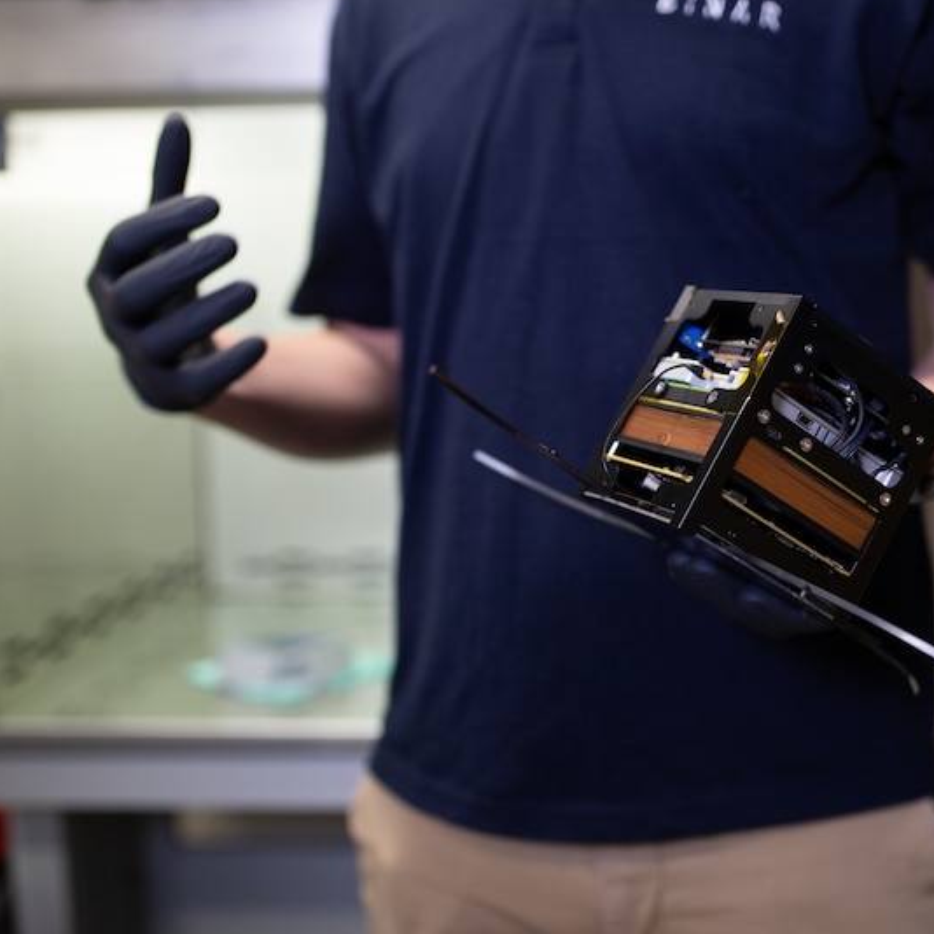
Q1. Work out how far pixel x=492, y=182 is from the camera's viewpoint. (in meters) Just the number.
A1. 1.042

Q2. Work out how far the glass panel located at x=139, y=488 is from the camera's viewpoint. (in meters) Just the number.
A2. 1.815

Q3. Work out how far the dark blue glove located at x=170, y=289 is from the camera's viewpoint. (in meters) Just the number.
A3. 0.962

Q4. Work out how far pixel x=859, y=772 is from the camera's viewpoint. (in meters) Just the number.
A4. 1.027

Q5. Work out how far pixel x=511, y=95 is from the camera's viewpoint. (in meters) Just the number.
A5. 1.043

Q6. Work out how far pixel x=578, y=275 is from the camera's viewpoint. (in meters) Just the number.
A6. 1.013

